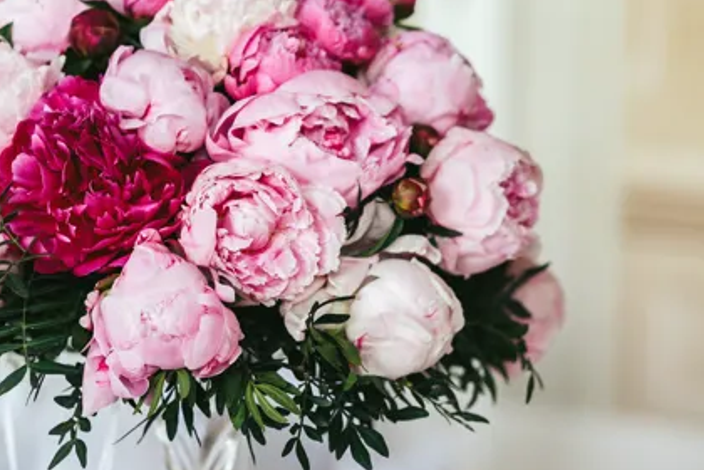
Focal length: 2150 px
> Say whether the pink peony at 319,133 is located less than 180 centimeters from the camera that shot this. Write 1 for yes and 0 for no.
1
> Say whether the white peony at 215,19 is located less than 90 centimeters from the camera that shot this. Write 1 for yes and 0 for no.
0
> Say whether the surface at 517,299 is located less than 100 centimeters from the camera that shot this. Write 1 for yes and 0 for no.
0
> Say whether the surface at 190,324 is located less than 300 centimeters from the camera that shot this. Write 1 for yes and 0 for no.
1
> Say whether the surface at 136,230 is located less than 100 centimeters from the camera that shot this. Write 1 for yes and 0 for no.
0
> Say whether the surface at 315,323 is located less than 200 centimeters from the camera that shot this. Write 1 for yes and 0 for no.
1
